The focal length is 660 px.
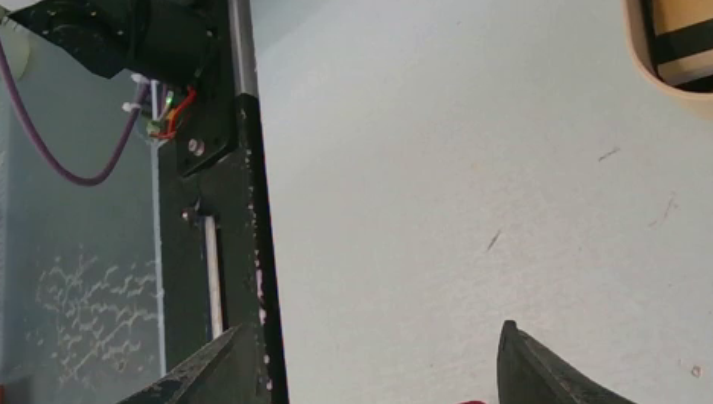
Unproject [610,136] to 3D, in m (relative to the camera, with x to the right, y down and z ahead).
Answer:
(0.119, -0.030, 0.306)

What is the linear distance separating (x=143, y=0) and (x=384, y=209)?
9.96 inches

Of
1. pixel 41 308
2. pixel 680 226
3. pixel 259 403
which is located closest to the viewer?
pixel 680 226

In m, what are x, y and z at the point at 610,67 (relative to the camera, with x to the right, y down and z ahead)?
(0.121, -0.063, 0.315)

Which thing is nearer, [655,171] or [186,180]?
[655,171]

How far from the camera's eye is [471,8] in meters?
0.383

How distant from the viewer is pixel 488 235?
34.1 cm

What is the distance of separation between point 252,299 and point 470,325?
0.183m

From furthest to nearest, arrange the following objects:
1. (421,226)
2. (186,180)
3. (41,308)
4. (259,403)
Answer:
(41,308), (186,180), (259,403), (421,226)

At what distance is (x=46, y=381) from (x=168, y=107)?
31.0 centimetres

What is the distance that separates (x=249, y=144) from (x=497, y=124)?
0.705 feet

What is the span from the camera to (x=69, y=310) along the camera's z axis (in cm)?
65.0

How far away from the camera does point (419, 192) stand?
0.379 m

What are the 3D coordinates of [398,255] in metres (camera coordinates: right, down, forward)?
(0.025, 0.031, 0.381)

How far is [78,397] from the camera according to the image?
0.603 meters

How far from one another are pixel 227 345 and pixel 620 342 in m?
0.212

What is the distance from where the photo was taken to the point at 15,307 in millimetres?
745

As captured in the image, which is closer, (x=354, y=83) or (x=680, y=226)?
(x=680, y=226)

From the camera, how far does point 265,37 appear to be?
0.520 metres

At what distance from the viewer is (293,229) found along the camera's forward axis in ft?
1.476

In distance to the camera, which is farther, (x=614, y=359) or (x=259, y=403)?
(x=259, y=403)

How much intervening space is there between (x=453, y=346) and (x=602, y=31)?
0.570ft

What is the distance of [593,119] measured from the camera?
0.314m
